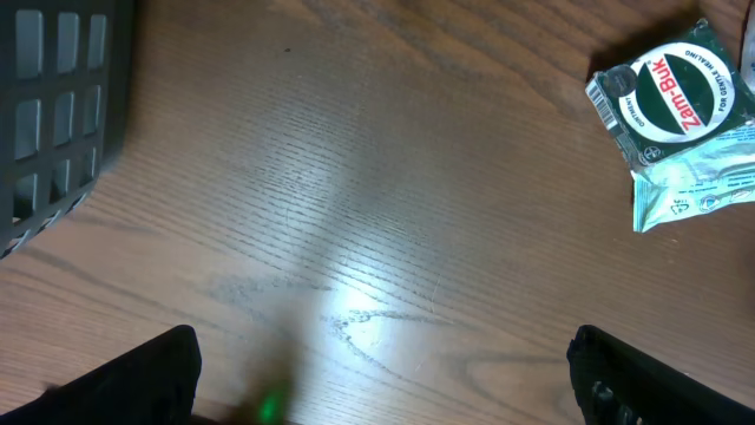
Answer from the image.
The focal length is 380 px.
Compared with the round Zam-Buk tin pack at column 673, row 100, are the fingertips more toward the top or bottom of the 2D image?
bottom
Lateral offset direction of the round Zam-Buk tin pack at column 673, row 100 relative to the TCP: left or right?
right
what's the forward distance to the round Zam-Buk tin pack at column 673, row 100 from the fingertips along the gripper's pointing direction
15.0 cm
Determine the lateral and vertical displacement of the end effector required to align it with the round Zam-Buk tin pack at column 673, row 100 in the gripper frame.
right 16.6 cm, up 3.5 cm
